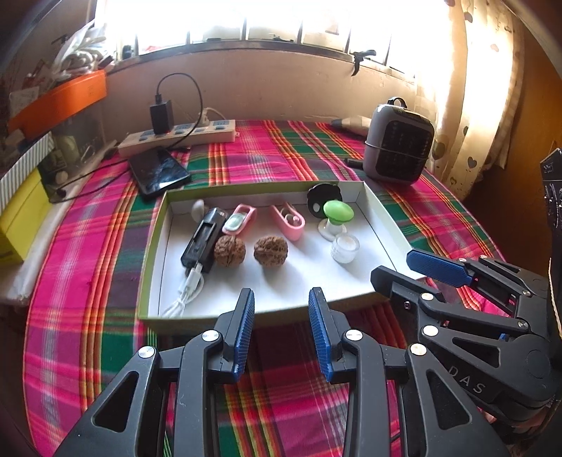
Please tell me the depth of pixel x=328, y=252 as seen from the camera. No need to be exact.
Around 0.22 m.
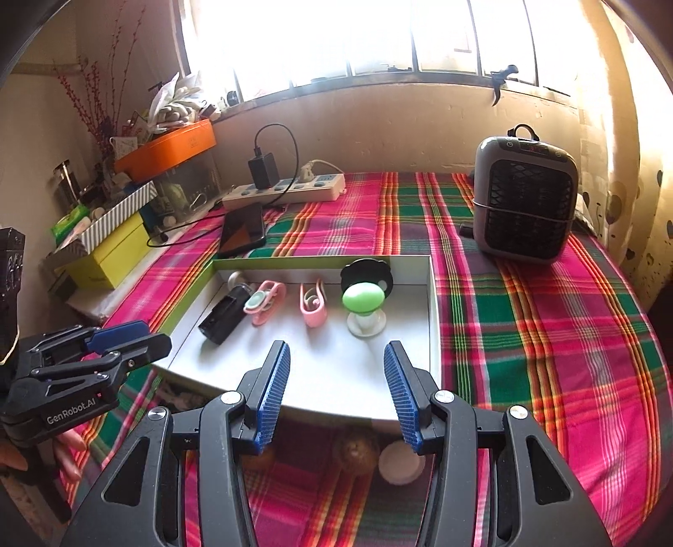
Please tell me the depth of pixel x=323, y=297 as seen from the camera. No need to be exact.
Around 0.23 m.
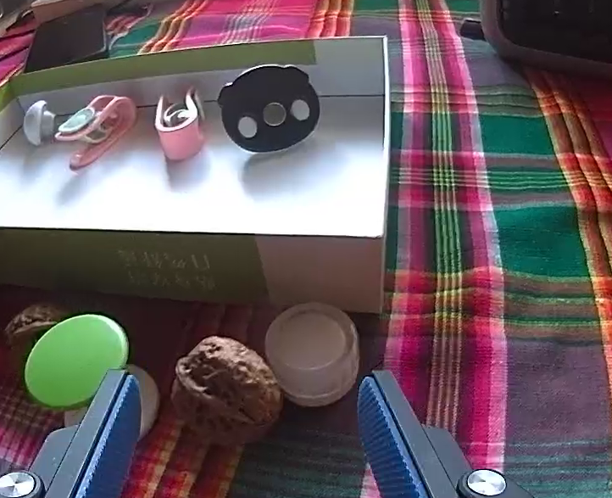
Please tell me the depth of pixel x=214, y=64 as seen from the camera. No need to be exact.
Around 0.27 m.
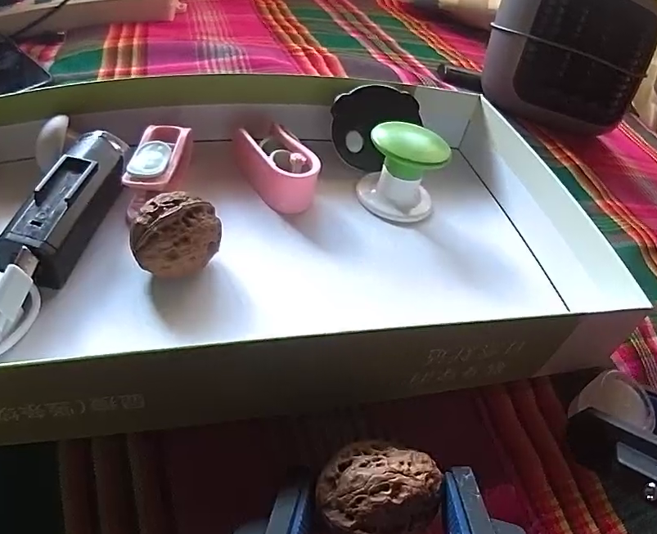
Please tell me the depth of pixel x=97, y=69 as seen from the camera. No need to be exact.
Around 0.28 m.
